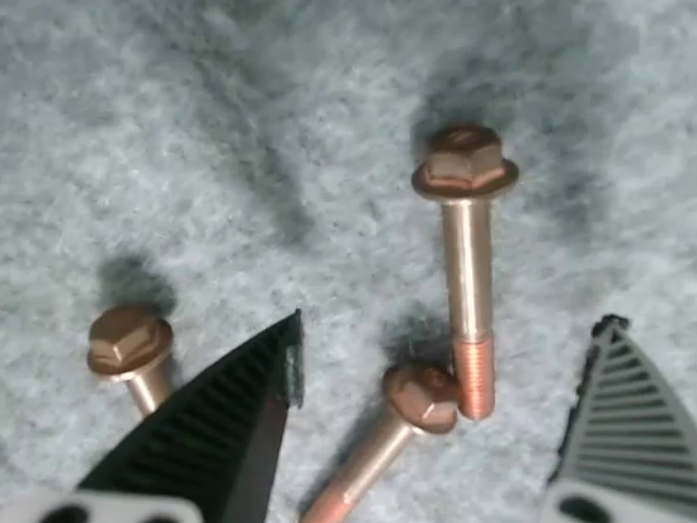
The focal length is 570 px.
1. How far back from the lens is the spot at (188, 287)? Reply in plain English.
It's roughly 5.3 in from the lens.
2. What's the z-distance of the spot at (199, 59) from the camera? Reply in plain English.
It's about 4.4 in away.
3. Tell me the distance from the viewpoint to the spot at (447, 245). Reply in plain English.
4.8 in, roughly.
4. Can you tell how far the spot at (314, 64) is from the camera? Reply in plain English.
About 4.4 in.
